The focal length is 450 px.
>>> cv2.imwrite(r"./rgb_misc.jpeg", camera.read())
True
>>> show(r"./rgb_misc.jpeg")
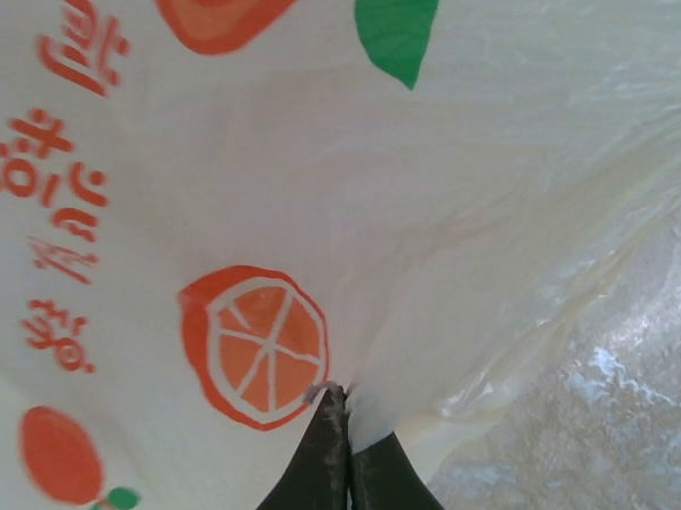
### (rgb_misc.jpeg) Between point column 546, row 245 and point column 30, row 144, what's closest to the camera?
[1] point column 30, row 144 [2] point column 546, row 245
2

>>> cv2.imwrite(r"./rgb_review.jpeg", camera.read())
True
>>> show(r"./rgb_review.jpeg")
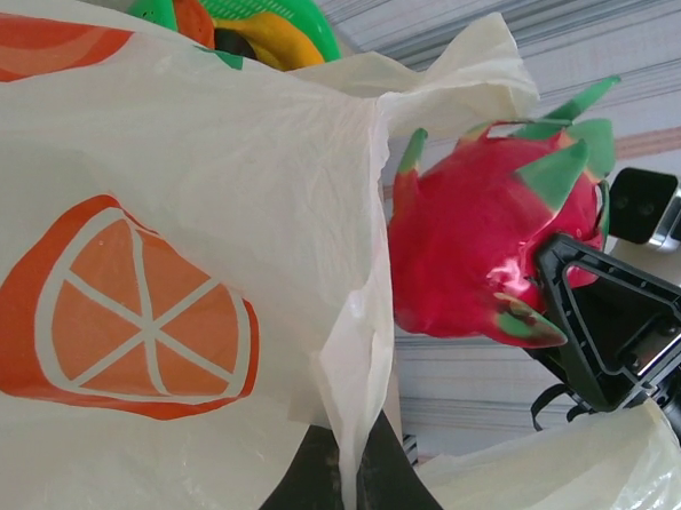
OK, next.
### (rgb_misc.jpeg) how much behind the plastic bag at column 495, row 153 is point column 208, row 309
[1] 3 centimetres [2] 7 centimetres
1

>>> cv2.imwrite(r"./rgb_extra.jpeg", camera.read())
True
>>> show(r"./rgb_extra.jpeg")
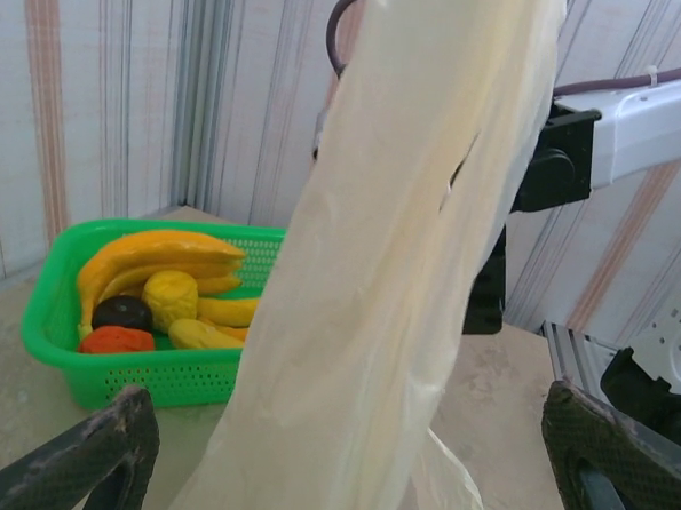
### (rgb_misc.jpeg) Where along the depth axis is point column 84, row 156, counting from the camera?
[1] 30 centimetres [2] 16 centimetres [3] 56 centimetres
2

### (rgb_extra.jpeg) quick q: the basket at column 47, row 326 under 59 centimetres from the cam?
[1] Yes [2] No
1

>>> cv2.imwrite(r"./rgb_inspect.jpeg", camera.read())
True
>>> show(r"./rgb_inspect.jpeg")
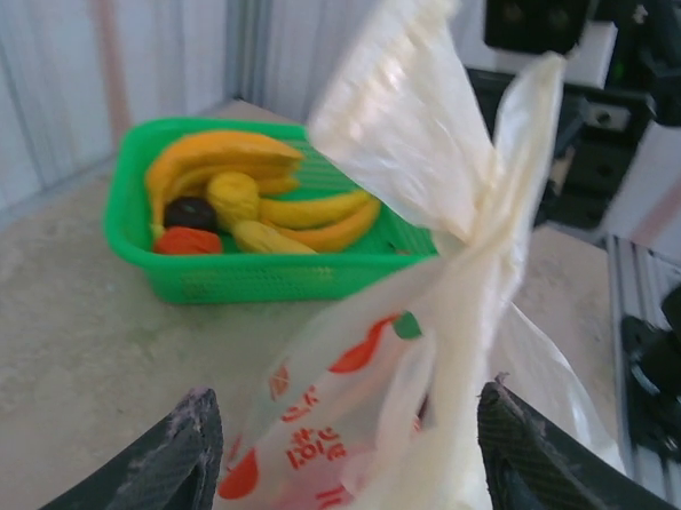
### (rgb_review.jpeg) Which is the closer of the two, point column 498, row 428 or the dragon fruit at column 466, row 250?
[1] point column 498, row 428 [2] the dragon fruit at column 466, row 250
2

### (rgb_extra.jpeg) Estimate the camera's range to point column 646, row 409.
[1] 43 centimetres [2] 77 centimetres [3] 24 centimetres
1

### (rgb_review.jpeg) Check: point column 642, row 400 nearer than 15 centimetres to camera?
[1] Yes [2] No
2

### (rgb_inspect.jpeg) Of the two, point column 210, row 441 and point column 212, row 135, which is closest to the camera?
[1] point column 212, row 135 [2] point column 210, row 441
2

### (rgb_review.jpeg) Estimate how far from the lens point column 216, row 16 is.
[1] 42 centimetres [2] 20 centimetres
1

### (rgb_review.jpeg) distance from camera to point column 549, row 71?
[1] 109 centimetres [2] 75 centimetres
2

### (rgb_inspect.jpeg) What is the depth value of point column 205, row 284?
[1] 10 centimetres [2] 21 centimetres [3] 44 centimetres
3

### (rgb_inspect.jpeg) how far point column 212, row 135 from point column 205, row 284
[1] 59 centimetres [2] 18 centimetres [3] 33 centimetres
2

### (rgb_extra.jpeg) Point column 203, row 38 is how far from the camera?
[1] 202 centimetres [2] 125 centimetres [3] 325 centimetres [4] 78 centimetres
4

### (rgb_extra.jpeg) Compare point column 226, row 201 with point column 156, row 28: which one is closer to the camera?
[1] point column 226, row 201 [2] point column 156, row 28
2

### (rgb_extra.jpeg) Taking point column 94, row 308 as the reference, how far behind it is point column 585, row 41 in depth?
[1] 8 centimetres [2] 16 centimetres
2

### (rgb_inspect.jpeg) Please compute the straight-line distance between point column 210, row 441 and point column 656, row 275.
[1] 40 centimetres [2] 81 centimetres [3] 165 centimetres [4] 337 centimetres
2

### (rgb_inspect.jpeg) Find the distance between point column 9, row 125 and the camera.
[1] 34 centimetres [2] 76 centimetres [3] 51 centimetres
3

